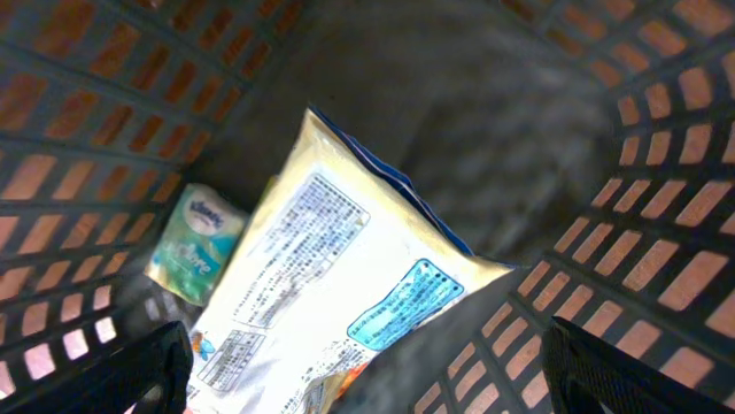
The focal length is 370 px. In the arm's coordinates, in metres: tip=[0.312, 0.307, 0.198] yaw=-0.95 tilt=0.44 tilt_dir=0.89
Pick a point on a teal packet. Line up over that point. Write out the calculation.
Teal packet: pixel (204, 224)
Going straight down, the gripper lands at: (388, 271)
Gap right in the picture: about -0.132 m
Gap up in the picture: about 0.015 m
Picture right, in the arm's axes = (cos(yaw), sin(yaw)) = (cos(-0.95), sin(-0.95)) = (0.582, -0.813)
Picture up, in the arm's axes = (-sin(yaw), cos(yaw)) = (0.813, 0.582)
Move = gap right * picture right + gap up * picture up = -0.132 * (0.582, -0.813) + 0.015 * (0.813, 0.582) = (-0.065, 0.116) m
Goal = tip + move = (0.312, 0.307) + (-0.065, 0.116) = (0.247, 0.423) m
Length of the move = sqrt((-0.065)^2 + 0.116^2) = 0.133 m
Lined up to begin with (within 0.02 m)? 0.133 >= 0.02, so no
